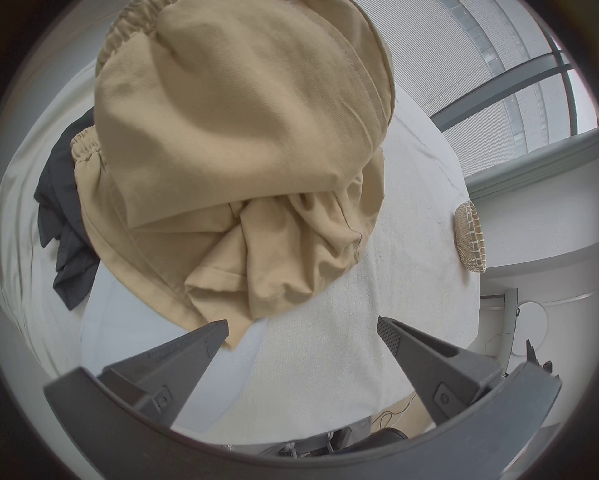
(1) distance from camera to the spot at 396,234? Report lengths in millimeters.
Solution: 270 millimeters.
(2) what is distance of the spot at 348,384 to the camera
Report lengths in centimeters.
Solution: 17.8 centimeters.
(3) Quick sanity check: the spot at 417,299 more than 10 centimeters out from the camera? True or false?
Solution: True.
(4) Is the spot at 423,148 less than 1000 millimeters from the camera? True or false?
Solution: True.
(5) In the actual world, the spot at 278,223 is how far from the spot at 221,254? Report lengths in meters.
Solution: 0.045 meters.
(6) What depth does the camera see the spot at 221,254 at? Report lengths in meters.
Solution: 0.101 meters.
